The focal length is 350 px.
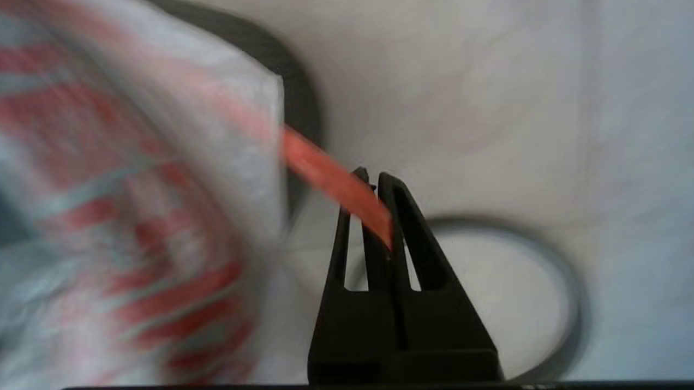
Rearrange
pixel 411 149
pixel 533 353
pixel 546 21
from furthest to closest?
pixel 533 353
pixel 411 149
pixel 546 21

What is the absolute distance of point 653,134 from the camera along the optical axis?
0.28 metres

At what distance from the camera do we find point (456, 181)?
32.5 cm

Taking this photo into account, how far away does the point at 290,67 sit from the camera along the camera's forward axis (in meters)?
0.31

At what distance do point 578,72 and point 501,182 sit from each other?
0.10m

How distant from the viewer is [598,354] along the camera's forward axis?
0.38 metres

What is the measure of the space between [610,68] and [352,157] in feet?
0.71

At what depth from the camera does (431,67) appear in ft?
0.94

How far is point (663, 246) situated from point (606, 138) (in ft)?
0.41

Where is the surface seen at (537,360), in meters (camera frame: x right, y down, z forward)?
(0.217, 0.189, 0.395)

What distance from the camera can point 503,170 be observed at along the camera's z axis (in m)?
0.31

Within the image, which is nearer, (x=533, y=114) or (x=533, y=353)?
(x=533, y=114)

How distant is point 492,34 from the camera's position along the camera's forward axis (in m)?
0.27

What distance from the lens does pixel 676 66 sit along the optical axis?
0.849ft

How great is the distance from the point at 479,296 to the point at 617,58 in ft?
0.81

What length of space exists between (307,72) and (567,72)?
0.21 meters

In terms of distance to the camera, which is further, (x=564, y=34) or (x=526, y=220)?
(x=526, y=220)

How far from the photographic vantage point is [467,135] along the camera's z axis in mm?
306

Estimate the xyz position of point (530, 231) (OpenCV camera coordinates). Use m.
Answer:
(0.175, 0.034, 0.332)

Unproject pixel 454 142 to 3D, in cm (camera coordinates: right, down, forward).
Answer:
(9.5, -4.6, 31.0)

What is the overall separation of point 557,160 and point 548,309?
166 millimetres

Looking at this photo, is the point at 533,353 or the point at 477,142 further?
the point at 533,353

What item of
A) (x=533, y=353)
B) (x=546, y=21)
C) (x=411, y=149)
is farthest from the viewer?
(x=533, y=353)
